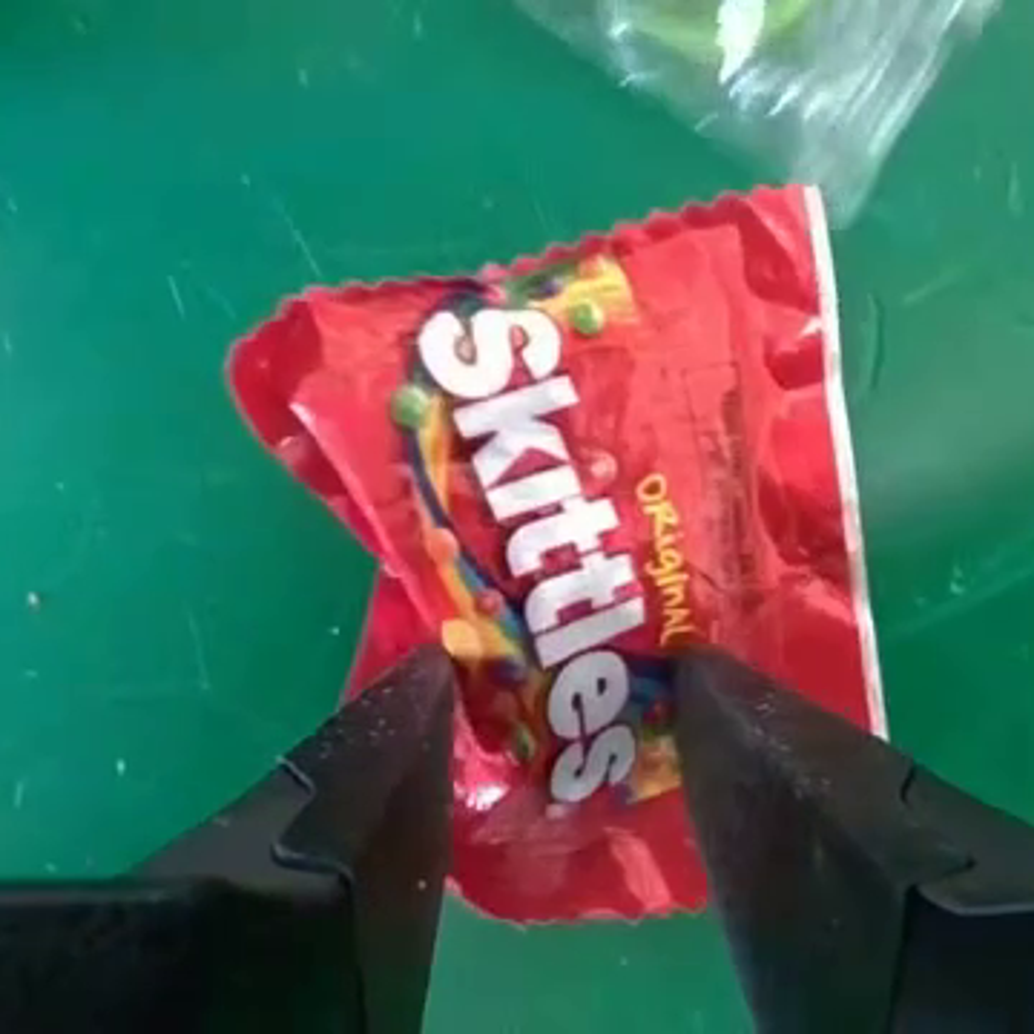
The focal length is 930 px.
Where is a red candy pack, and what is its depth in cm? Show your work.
Pixel: (555, 417)
Edge pixels: (518, 261), (665, 911)
Span in the image = √((665 − 518)² + (911 − 261)²) = 666 px
Physical span ≈ 7.8 cm
Distance from the camera = focal length × physical span ÷ span in the image = 930 × 7.8 ÷ 666 = 10.9 cm
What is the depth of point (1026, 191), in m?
0.108
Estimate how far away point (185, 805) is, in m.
0.129
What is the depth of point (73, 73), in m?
0.123
